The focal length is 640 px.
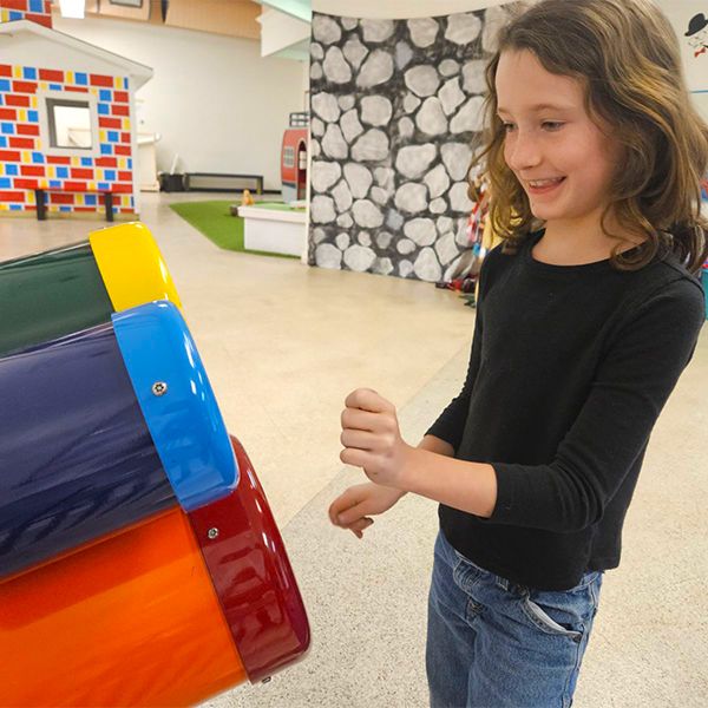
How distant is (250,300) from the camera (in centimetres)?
368

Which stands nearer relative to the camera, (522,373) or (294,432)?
(522,373)

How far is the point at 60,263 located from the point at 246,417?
1.49 m

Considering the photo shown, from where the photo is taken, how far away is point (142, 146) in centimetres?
1052

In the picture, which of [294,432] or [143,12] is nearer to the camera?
[294,432]

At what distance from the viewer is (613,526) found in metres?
0.69

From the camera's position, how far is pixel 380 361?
275cm

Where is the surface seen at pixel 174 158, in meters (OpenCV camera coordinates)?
(-3.26, -3.54, 11.61)

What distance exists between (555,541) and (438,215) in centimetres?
381

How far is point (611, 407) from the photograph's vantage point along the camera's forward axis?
562 millimetres

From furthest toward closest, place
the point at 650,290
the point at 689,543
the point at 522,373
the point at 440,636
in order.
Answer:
the point at 689,543 > the point at 440,636 > the point at 522,373 > the point at 650,290

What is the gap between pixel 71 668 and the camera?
19.1 inches

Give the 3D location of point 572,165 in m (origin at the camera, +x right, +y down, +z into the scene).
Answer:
(0.21, -0.18, 0.60)

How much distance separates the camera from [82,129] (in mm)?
6809

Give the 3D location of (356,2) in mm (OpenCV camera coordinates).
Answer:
(19, -2234, 4074)

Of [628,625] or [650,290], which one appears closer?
[650,290]

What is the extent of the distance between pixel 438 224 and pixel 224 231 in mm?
2852

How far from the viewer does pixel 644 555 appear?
1.58 meters

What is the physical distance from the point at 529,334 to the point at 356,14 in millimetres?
4059

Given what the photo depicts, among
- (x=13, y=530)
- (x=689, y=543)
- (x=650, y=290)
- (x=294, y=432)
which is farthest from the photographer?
(x=294, y=432)

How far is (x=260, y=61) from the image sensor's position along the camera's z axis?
11734 millimetres

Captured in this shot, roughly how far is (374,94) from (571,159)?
394 centimetres

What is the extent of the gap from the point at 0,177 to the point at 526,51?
711 cm
